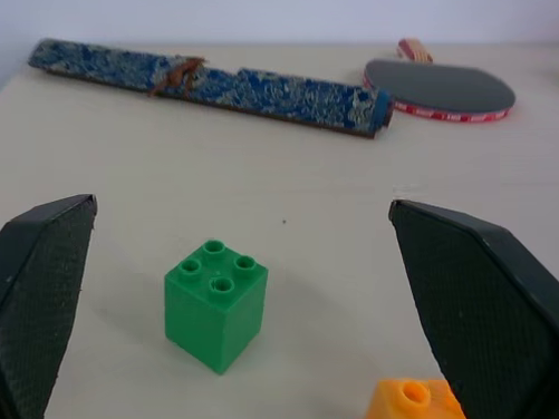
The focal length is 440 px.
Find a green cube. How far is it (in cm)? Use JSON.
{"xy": [215, 290], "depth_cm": 16.4}
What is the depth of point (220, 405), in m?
0.159
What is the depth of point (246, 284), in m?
0.170
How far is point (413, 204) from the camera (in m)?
0.099
